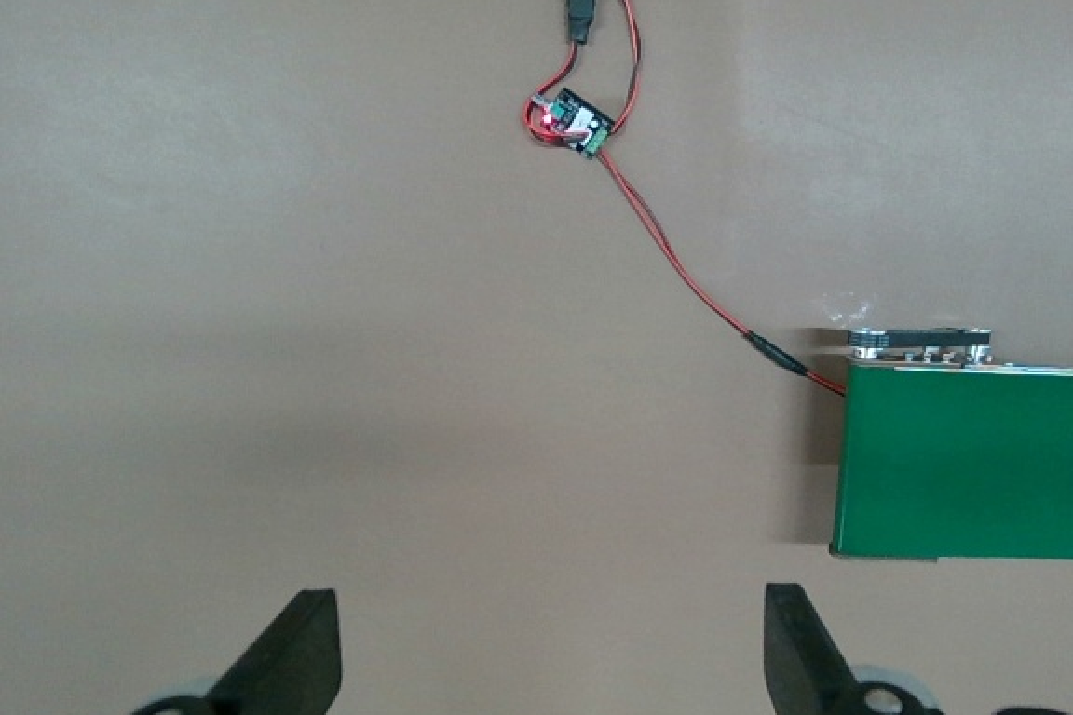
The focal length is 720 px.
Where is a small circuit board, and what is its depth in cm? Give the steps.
Position in the image: (572, 116)
Opposite edges: (552, 106), (602, 141)
Apparent span = √((602 - 552)² + (141 - 106)²) = 61 px
Actual span ≈ 4.7 cm
Distance = focal length · actual span / apparent span = 720 · 4.7 / 61 = 55.5 cm
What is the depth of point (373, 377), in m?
0.60
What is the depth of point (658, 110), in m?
0.57
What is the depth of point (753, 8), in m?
0.56
